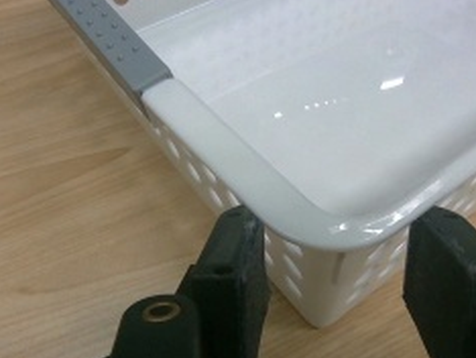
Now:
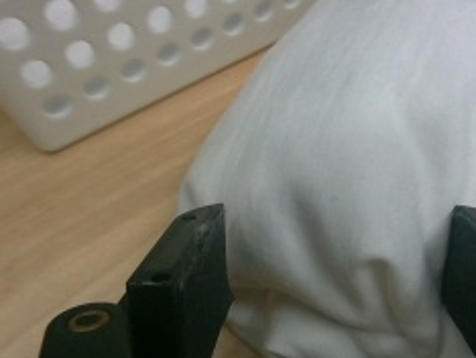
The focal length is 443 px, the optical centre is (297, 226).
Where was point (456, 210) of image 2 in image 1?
moved
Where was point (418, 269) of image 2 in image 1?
moved
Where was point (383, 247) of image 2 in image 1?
moved
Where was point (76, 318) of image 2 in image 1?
on the gripper
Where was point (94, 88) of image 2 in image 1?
hidden
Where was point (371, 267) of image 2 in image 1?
moved
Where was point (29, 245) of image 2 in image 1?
out of view
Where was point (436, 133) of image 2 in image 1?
out of view
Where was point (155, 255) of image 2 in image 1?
on the gripper
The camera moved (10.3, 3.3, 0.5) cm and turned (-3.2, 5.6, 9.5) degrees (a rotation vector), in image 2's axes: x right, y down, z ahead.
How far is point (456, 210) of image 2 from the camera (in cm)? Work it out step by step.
Same point in image 1: it moved, so can't triangulate
Depth by eye ≈ 9.9 cm
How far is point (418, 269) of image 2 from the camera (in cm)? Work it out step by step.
Same point in image 1: it moved, so can't triangulate
Depth by eye ≈ 9.6 cm
